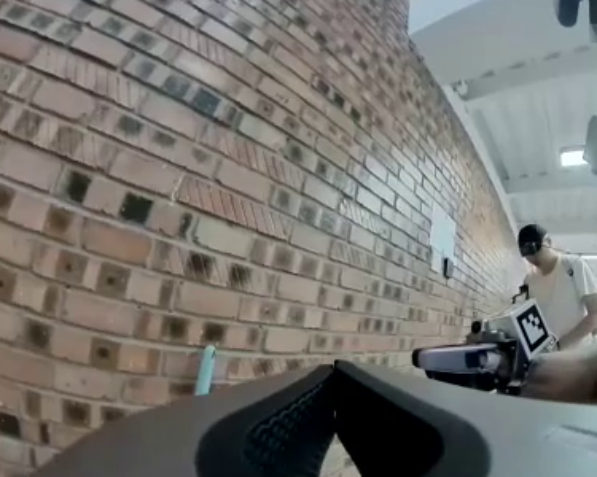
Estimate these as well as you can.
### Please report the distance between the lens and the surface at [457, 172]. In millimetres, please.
1188 millimetres.

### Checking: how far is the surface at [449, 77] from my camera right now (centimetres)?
109.5 centimetres.

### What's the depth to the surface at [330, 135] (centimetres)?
62.0 centimetres.

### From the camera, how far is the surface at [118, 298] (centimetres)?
34.5 centimetres.

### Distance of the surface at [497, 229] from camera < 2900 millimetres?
Yes.

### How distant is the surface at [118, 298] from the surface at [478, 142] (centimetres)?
231.8 centimetres.

